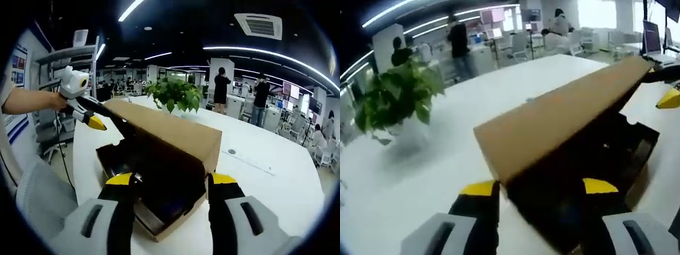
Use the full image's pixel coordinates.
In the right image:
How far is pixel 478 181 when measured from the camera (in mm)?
340

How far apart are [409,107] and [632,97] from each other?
79.4 cm

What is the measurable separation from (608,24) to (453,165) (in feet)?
18.12

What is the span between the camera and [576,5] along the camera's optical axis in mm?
3815

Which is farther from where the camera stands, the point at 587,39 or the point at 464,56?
the point at 587,39

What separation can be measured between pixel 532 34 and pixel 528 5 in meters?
2.83

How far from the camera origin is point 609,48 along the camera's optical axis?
358.5cm

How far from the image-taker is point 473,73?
2781mm

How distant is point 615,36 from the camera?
3.15 meters

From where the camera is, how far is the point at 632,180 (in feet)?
0.60

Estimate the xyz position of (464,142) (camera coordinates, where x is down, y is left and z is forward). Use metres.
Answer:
(0.047, 0.144, 0.469)

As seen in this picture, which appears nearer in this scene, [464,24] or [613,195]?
[613,195]

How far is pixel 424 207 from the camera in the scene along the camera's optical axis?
295 mm

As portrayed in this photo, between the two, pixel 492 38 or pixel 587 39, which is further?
pixel 587 39

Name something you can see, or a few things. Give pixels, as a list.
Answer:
- brown lid (563, 117)
- potted plant (396, 99)
- shoe box (592, 180)
- white table (411, 172)

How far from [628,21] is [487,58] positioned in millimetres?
4299

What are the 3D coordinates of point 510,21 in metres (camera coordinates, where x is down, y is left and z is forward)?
(-4.050, 0.170, 4.888)

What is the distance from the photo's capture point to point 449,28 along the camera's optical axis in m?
2.06
